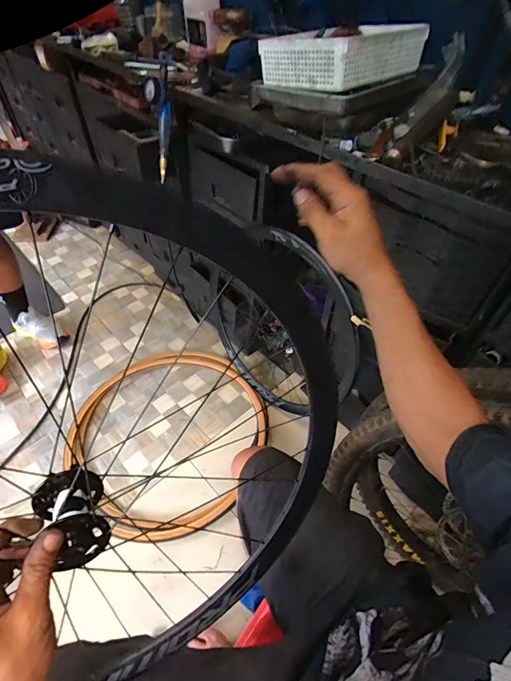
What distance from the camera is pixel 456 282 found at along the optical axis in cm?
76.2

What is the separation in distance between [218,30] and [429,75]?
2.474 ft

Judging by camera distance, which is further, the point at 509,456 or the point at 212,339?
the point at 212,339

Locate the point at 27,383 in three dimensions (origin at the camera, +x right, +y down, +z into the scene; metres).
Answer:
(-0.858, 0.164, 1.361)

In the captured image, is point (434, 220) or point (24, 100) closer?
point (434, 220)

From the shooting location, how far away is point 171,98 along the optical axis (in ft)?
3.48

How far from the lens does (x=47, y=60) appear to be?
1.53m

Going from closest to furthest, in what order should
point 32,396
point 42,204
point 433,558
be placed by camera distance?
point 42,204 → point 433,558 → point 32,396

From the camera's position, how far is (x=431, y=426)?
41.6 cm

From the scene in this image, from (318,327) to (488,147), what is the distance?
0.59 metres

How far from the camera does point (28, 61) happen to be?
1.69m

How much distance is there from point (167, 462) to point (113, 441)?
0.22 meters

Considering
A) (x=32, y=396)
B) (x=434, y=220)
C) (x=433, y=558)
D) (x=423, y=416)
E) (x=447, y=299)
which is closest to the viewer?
(x=423, y=416)

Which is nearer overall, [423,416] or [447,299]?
[423,416]

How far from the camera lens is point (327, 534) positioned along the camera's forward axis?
1.849ft

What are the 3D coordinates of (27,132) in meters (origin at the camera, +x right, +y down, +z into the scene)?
(-1.438, -1.314, 2.280)

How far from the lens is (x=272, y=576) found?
547 millimetres

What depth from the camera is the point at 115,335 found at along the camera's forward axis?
5.170 ft

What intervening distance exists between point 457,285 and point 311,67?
0.54 m

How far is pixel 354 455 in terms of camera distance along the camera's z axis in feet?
2.69

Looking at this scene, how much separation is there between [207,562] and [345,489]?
461mm

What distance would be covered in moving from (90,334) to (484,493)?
1.52 m

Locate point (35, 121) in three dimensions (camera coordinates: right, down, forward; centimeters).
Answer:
(-123.8, -123.5, 203.5)
